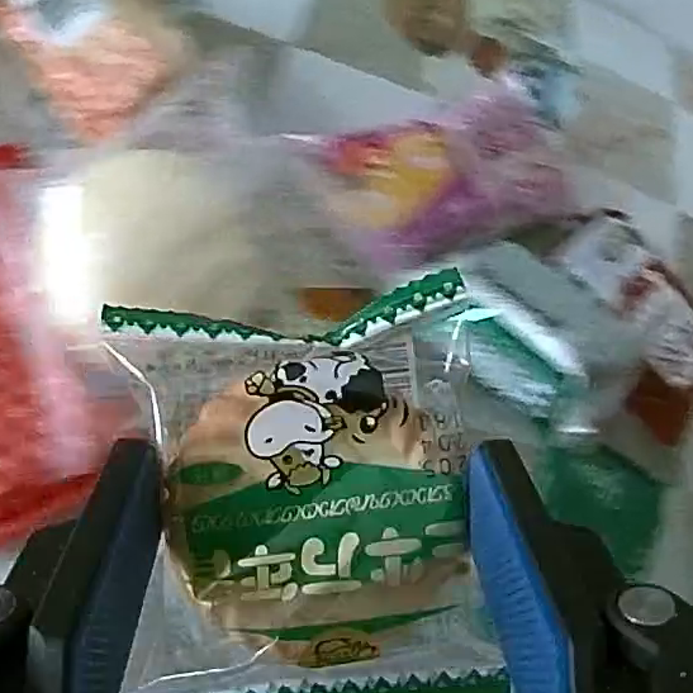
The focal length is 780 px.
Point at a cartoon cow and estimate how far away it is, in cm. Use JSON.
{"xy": [293, 432], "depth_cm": 11.2}
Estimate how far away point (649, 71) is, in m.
0.358
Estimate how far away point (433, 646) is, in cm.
10.9
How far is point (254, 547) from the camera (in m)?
0.105
